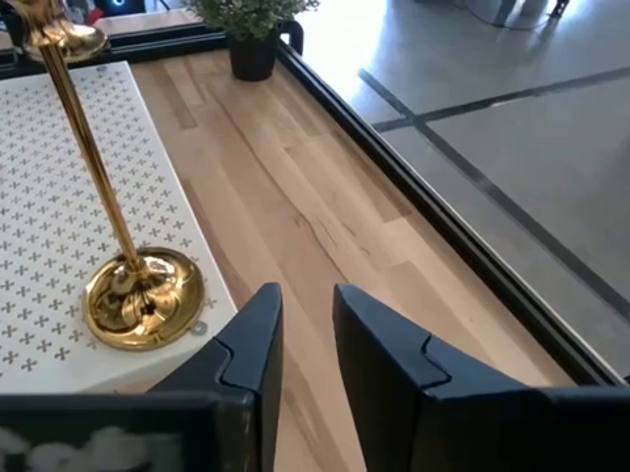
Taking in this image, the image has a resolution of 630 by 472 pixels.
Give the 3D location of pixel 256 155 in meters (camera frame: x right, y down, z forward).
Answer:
(-0.075, -0.103, 0.544)

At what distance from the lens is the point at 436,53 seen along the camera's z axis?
2592mm

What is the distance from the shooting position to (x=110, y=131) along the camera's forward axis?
0.323 m

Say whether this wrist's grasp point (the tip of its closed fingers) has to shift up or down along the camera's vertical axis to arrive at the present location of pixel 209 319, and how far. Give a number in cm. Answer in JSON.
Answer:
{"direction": "down", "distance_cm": 2.6}

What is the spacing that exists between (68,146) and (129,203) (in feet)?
0.270

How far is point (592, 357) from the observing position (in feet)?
1.284

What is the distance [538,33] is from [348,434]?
10.717 feet

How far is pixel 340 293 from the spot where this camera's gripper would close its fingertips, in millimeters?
11

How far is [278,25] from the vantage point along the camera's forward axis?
0.595 meters

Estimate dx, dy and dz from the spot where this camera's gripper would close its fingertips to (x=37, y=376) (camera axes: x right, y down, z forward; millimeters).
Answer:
(-137, 51, 88)

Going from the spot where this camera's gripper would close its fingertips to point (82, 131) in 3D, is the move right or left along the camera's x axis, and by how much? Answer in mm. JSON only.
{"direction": "left", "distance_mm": 83}

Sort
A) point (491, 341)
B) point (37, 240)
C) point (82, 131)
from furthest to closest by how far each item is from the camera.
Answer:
point (491, 341), point (37, 240), point (82, 131)

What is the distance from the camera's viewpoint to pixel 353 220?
0.485m

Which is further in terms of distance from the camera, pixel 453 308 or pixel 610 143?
pixel 610 143

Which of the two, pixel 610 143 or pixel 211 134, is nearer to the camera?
pixel 211 134

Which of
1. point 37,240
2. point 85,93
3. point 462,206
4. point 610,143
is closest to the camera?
point 37,240

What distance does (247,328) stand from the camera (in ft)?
0.257

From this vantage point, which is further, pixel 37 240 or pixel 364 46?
pixel 364 46

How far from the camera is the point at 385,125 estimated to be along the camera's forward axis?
2059 millimetres

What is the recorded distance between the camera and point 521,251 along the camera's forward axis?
1.622m

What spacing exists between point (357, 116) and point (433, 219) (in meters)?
0.195

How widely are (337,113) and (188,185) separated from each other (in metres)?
0.238

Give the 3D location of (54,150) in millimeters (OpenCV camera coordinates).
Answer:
(-194, -64, 303)

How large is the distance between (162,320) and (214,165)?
1.102ft

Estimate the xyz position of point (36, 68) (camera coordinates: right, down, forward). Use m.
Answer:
(-0.404, -0.243, 0.584)

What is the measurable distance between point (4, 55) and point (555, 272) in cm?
167.7

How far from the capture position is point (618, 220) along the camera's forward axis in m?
1.794
